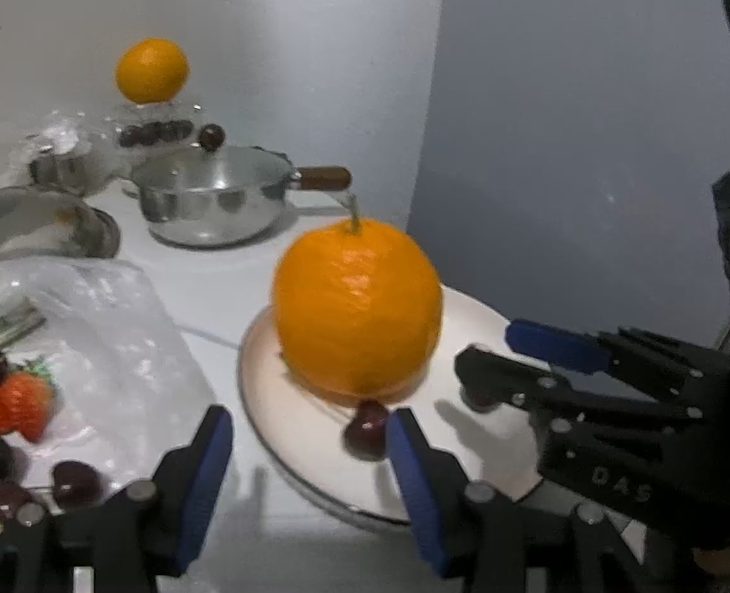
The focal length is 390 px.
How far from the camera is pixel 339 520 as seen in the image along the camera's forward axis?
156 mm

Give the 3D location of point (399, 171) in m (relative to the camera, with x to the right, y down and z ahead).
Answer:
(0.081, -0.269, 0.813)

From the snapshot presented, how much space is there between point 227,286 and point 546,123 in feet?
1.231

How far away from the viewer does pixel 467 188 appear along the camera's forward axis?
0.498m

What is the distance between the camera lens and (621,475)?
0.083 meters

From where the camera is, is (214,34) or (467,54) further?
(214,34)

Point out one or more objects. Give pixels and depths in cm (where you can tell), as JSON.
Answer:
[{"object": "plate", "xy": [297, 469]}, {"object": "steel pan", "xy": [214, 207], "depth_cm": 31.0}, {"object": "cherry", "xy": [365, 436], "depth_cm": 16.6}, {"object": "steel lid", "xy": [11, 226], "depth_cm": 23.2}, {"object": "white counter", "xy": [207, 290], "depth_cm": 28.9}]

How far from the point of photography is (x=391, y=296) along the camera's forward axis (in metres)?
0.169

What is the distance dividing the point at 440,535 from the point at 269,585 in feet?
0.335

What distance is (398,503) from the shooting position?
0.502 feet

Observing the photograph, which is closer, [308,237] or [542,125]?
[308,237]

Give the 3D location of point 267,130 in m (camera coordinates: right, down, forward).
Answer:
(-0.161, -0.291, 0.618)

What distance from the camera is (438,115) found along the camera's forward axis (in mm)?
504

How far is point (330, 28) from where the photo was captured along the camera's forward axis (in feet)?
1.862

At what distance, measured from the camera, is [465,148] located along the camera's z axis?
0.483m

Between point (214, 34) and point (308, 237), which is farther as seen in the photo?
point (214, 34)

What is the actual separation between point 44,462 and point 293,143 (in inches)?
25.07
